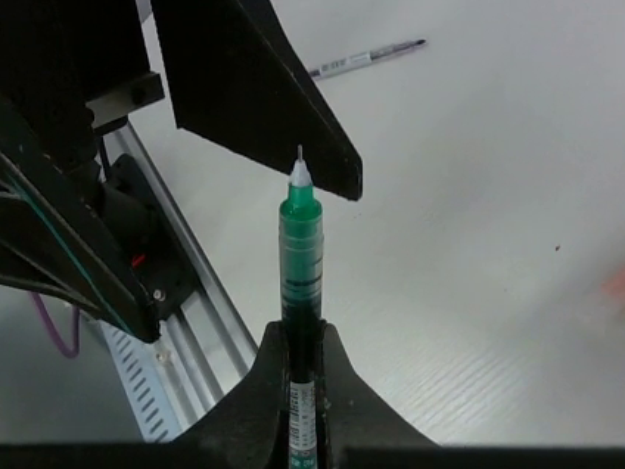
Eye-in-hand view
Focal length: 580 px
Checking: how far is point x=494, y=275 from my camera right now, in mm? 364mm
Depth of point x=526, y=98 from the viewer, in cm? 39cm
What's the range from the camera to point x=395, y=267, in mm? 404mm
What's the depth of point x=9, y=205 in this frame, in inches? 5in
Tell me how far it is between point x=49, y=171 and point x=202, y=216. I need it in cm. 42cm
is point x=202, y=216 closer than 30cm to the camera no
